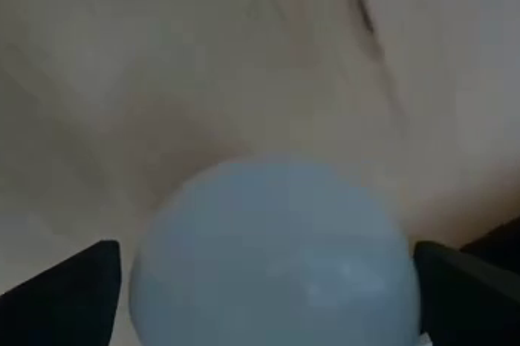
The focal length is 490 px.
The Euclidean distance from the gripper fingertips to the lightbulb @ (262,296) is 0.024 metres.
